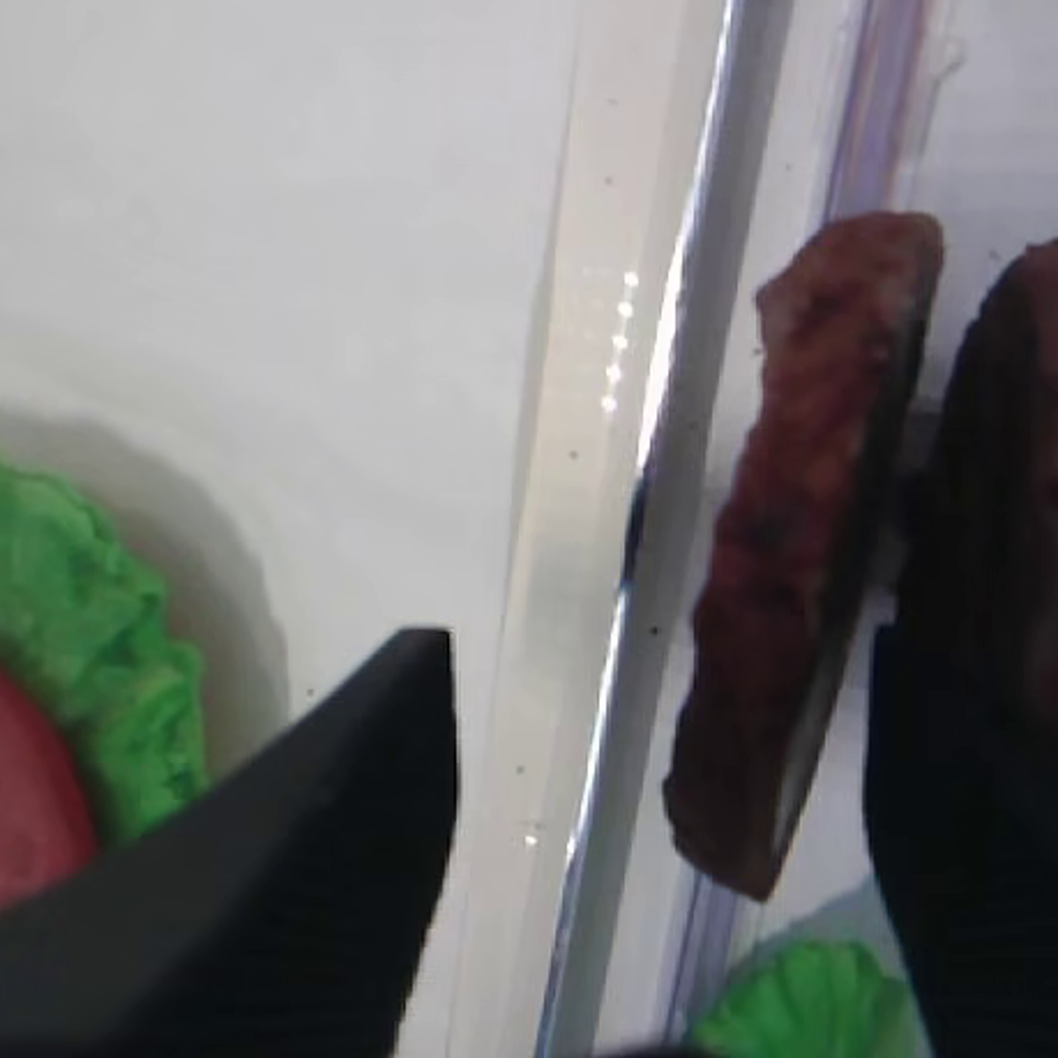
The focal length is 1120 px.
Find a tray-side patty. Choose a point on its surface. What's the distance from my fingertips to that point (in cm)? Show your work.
Where the fingertips would meet: at (659, 699), depth ≈ 12.2 cm
Tray-side patty: at (810, 552), depth ≈ 11.0 cm
Ahead = object depth − fingertip depth = 11.0 − 12.2 = -1.2 cm
Right of the fingertips ≈ 1.5 cm
Down from the fingertips ≈ -1.7 cm
Distance = √(ahead² + right² + down²) = √((-1.2)² + 1.5² + (-1.7)²) = 2.6 cm
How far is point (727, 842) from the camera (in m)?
0.123
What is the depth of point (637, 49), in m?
0.193
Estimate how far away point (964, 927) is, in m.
0.091
